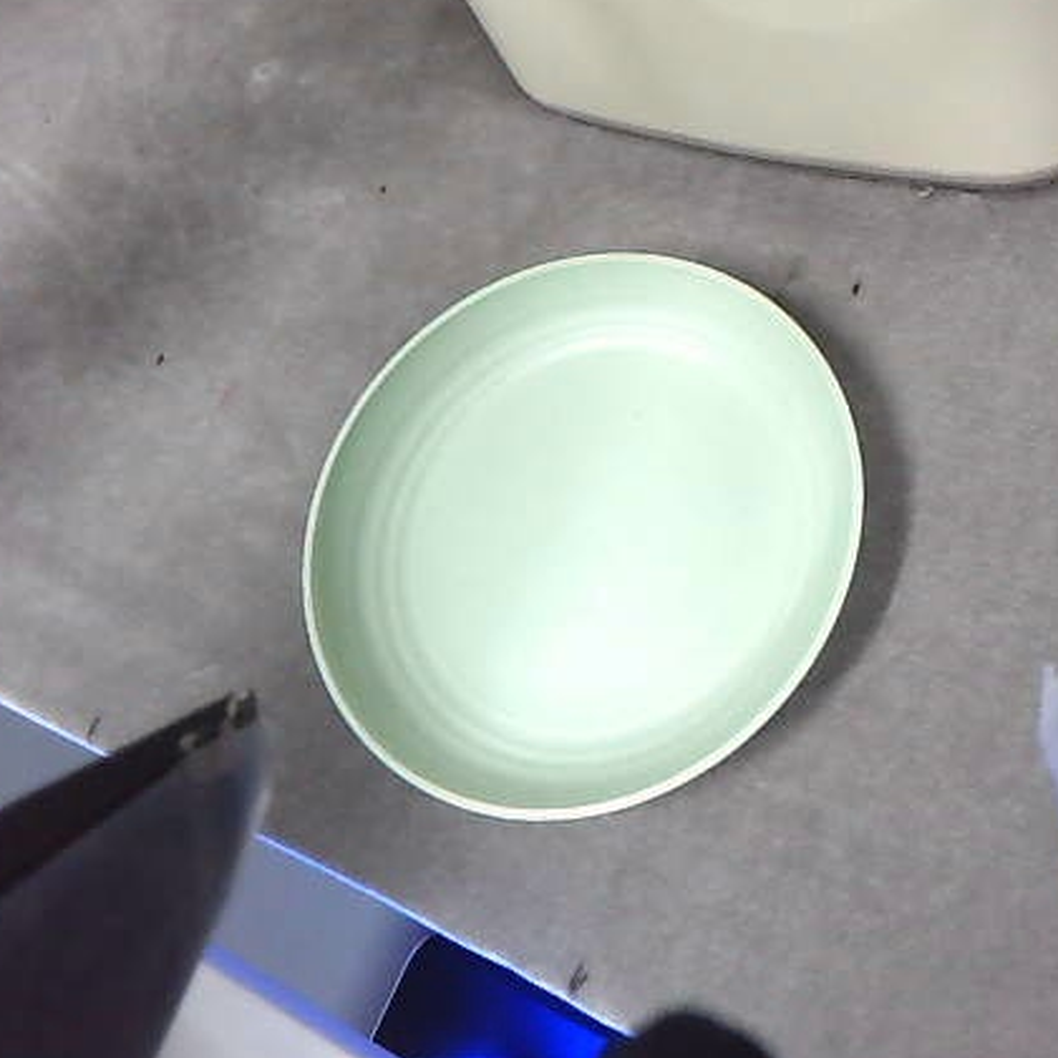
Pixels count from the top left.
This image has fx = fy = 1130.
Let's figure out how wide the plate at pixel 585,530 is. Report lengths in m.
0.196 m.
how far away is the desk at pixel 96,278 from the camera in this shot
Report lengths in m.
0.514 m.
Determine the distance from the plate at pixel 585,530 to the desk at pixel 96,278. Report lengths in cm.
28.2 cm.
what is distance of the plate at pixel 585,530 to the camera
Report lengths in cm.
39.2 cm.
